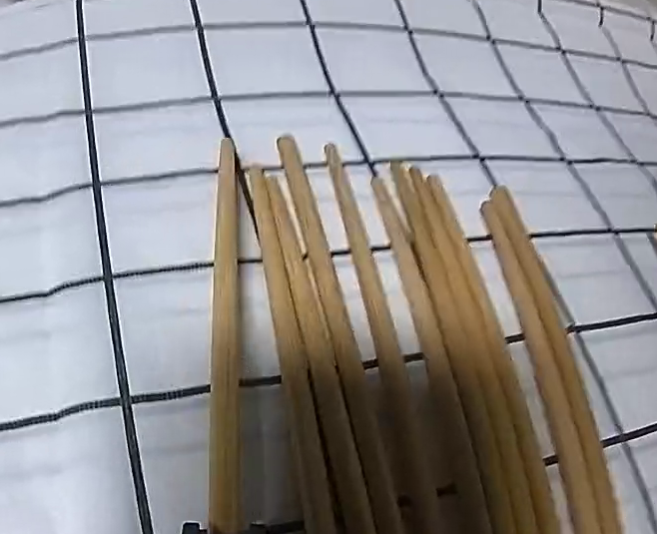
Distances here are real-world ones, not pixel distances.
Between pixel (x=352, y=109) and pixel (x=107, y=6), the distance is 0.111 meters.
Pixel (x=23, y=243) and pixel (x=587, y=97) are 0.268 meters apart.
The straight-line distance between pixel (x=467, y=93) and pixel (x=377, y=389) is 0.157 meters.
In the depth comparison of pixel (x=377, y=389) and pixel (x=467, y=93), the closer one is pixel (x=377, y=389).
